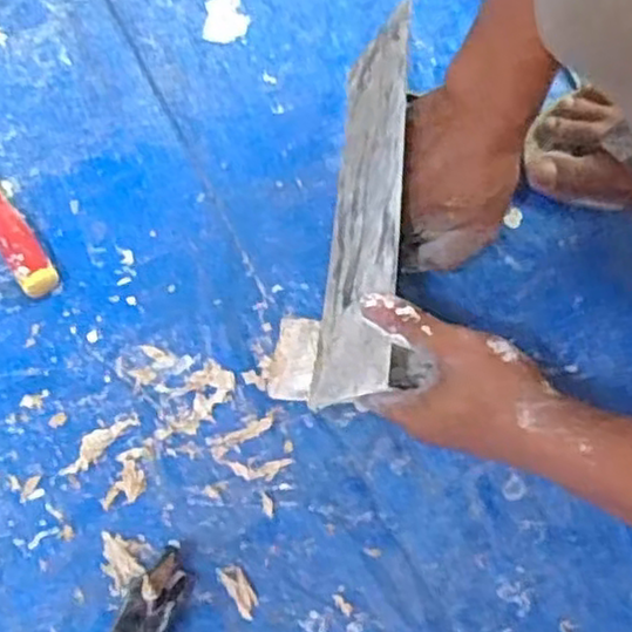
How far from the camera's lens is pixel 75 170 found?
2.040ft

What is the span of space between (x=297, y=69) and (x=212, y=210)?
133 mm

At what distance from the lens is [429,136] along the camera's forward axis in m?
0.522

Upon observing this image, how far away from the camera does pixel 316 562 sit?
552mm

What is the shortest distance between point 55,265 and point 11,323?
0.053m

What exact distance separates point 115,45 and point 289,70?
0.137 metres

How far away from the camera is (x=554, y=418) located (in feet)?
1.409

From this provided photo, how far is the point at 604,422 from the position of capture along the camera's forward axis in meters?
0.421

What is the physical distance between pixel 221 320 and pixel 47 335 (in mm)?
126

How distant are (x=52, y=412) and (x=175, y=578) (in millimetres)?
150

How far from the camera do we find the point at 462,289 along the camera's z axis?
59.3cm

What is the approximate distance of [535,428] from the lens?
42.9cm

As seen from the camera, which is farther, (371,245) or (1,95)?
(1,95)

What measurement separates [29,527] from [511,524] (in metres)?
0.334

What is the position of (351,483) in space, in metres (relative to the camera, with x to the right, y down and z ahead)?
(0.024, 0.117, 0.568)

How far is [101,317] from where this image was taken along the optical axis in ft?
1.947

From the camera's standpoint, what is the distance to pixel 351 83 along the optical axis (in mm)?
614

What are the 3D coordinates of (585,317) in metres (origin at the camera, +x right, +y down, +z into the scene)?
(0.193, 0.001, 0.593)

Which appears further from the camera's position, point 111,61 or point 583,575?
point 111,61

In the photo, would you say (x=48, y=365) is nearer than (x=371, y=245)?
No

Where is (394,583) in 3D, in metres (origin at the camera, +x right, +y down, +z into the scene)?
(0.053, 0.181, 0.549)

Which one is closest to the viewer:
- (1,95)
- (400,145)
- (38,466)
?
(400,145)

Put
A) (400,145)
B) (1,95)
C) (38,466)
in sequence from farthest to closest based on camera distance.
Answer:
(1,95) > (38,466) > (400,145)
